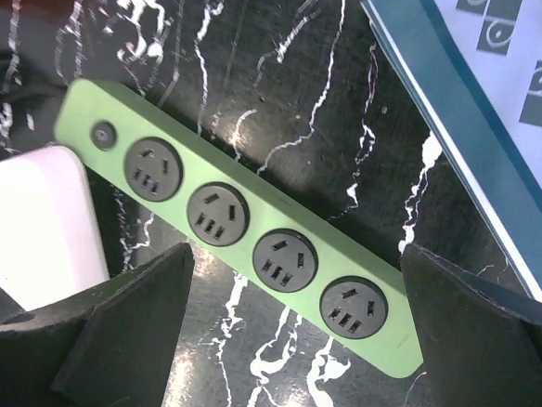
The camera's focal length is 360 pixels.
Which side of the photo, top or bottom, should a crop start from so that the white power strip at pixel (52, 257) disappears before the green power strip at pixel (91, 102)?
Bottom
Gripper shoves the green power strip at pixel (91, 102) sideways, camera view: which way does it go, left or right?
Left
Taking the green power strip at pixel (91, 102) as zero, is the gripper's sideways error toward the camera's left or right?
Right
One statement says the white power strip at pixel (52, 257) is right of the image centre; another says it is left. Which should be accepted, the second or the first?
The second
